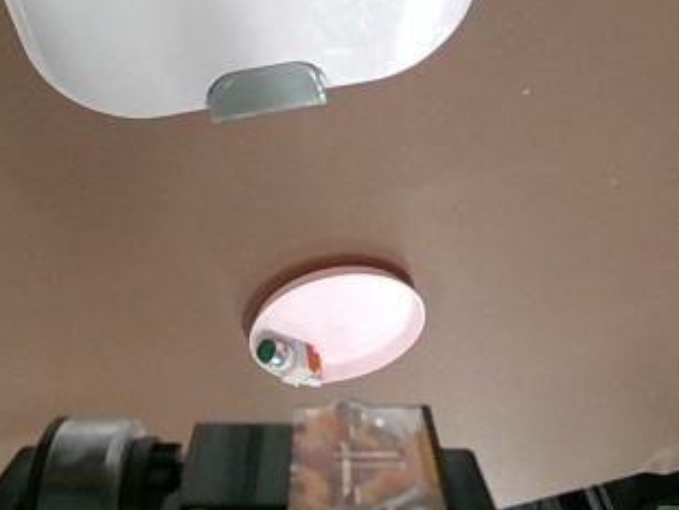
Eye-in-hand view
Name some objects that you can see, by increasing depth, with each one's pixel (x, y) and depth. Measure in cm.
- pink plate: [360, 320], 89.9 cm
- small bottle: [296, 362], 91.7 cm

